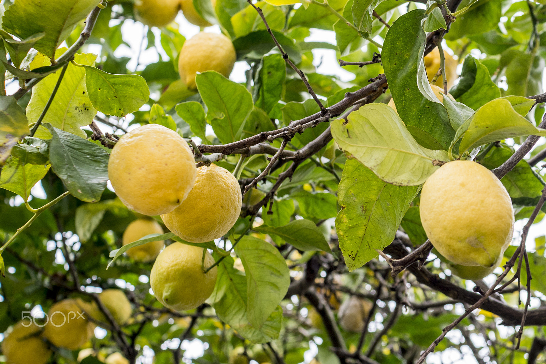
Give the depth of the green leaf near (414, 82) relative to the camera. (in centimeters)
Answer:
40.7
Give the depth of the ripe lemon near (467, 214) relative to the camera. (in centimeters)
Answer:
30.8
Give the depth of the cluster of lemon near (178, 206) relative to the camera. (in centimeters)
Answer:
39.2
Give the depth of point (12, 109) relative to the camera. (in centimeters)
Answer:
33.1
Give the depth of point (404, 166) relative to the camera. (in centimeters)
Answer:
34.4
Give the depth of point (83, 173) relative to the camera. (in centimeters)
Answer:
35.4
